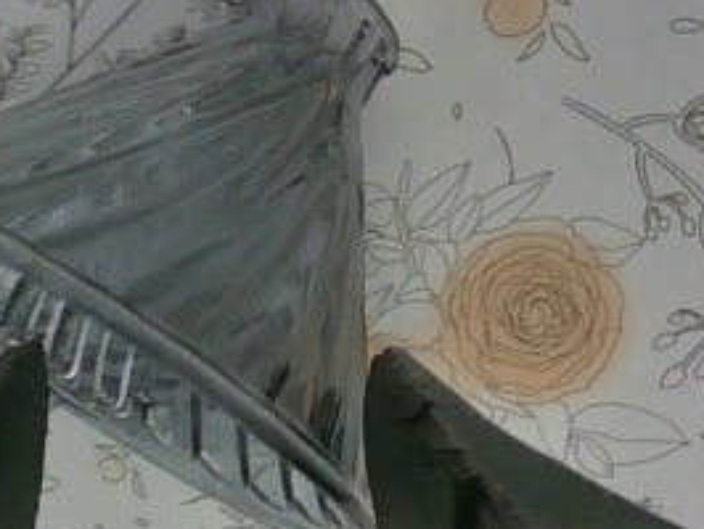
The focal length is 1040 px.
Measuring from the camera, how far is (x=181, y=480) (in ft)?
0.735

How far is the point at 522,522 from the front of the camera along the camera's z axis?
0.288 ft

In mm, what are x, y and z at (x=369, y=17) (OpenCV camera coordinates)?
(3, -51, 215)

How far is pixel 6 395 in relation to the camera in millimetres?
123

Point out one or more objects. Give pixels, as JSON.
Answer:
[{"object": "dripper", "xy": [157, 223]}]

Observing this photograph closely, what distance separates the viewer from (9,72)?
0.692ft

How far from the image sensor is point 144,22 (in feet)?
0.696

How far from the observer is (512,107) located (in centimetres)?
22.3

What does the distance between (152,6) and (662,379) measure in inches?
5.35

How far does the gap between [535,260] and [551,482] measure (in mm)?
133

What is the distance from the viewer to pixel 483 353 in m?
0.230

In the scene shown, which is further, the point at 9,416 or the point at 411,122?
the point at 411,122

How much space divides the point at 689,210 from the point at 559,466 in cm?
14.0

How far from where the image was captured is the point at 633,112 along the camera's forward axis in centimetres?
22.6

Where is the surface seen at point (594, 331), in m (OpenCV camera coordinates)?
(0.051, 0.014, 0.232)
